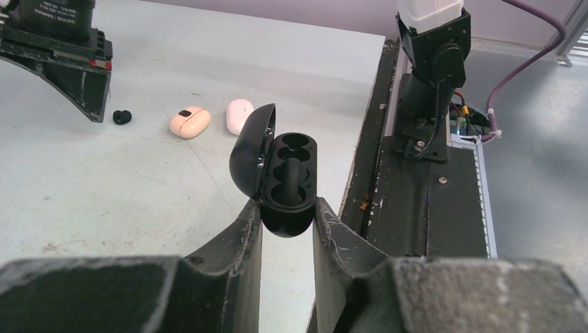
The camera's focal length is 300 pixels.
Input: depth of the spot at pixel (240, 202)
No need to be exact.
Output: Around 34 cm
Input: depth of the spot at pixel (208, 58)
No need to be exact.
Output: Around 56 cm
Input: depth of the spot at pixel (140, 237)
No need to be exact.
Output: Around 31 cm
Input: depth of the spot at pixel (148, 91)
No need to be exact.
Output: Around 48 cm
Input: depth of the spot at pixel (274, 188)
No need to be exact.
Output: Around 13 cm
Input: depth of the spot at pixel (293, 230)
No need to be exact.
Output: Around 12 cm
